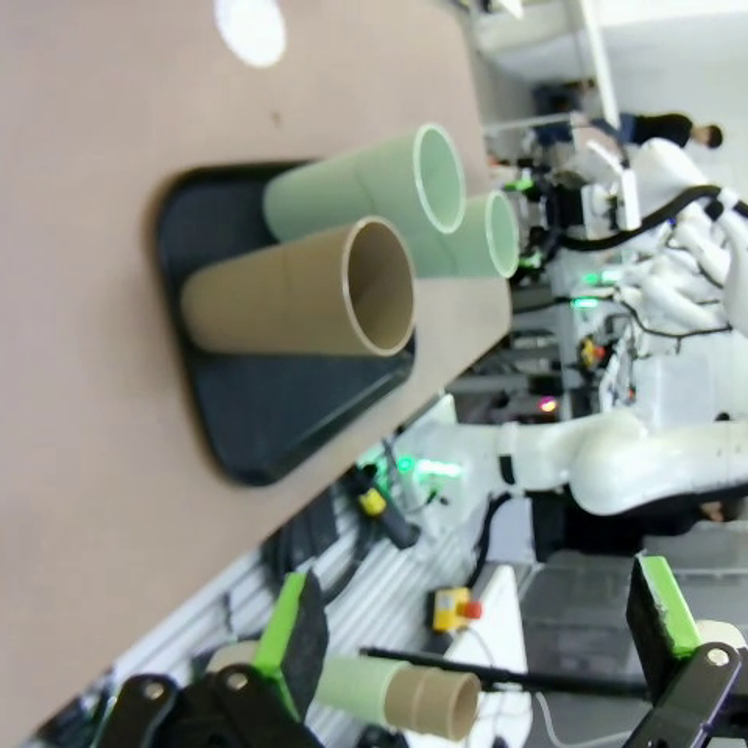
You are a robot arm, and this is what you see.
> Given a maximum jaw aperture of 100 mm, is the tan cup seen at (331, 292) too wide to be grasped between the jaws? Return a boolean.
False
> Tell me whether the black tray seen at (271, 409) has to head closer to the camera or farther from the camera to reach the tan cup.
Closer
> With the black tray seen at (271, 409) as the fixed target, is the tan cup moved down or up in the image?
Down
